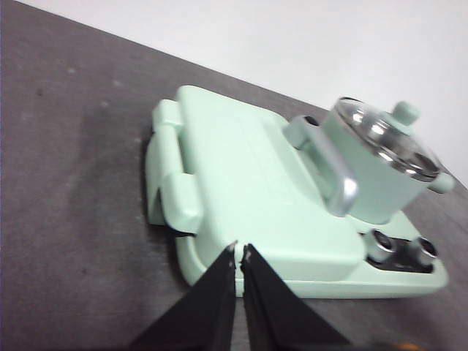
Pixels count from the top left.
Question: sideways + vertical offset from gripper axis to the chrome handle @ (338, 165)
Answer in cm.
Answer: right 9.9 centimeters and down 3.6 centimeters

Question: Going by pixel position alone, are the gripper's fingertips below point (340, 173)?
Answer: yes

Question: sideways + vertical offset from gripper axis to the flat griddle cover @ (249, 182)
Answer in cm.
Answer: right 0.8 centimeters and down 4.3 centimeters

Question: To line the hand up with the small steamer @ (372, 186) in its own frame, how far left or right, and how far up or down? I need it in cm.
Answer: right 15.4 centimeters and down 7.7 centimeters

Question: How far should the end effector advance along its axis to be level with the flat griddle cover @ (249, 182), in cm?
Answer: about 18.2 centimeters

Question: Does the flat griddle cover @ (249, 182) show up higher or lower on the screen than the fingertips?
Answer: higher

